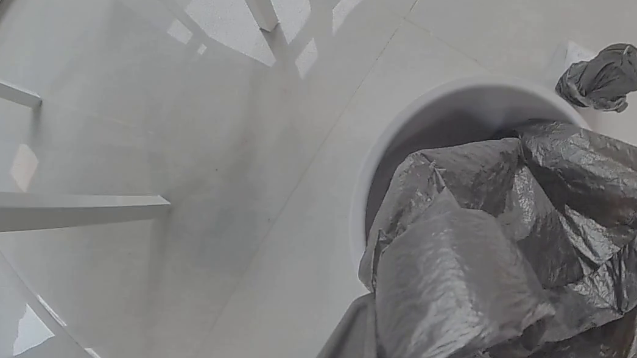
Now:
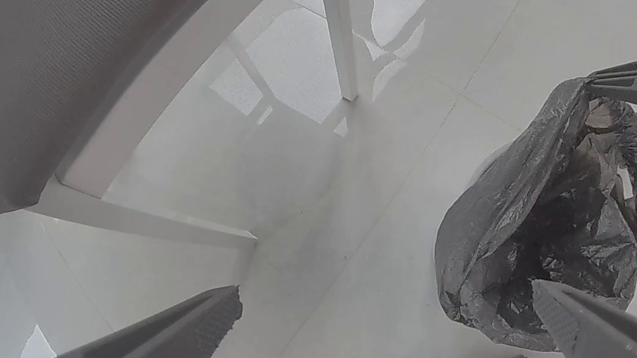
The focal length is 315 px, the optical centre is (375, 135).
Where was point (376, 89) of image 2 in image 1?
[302, 17]
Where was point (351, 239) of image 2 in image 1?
[274, 198]
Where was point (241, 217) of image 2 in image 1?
[153, 179]
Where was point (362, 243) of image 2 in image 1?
[286, 201]
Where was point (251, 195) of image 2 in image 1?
[161, 153]
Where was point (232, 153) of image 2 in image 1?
[140, 106]
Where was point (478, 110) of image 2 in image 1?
[426, 38]
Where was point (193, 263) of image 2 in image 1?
[111, 235]
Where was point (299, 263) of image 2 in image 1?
[219, 228]
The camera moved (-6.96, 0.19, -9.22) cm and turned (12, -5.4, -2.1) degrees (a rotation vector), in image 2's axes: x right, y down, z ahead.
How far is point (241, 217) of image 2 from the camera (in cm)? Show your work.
Same point in image 1: (153, 179)
Lens distortion: too large to triangulate
Depth ≈ 52.6 cm
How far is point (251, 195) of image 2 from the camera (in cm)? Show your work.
Same point in image 1: (161, 153)
Lens distortion: too large to triangulate
Depth ≈ 54.0 cm
